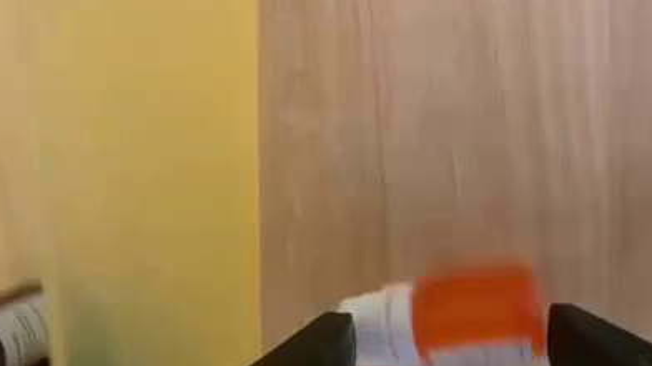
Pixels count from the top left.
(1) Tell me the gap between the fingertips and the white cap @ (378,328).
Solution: 1.5 cm
